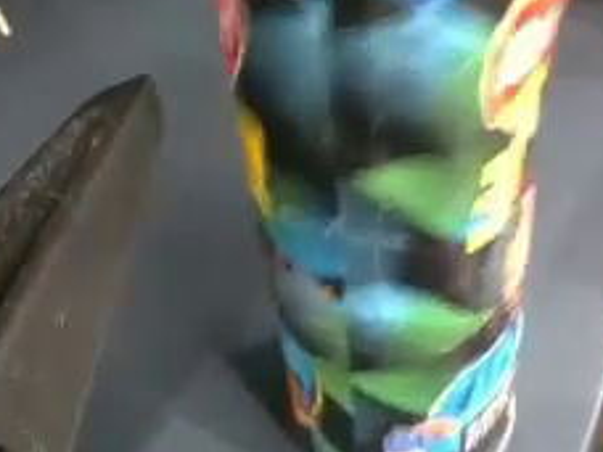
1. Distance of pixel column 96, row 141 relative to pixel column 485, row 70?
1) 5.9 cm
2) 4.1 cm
1
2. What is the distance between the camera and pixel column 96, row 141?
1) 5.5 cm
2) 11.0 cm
2
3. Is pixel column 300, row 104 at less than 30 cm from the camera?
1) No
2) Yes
2
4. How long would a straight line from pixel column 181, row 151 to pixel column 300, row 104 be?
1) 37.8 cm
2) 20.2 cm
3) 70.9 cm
2
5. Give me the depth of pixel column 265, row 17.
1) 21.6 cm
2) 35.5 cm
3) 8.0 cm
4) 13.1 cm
4
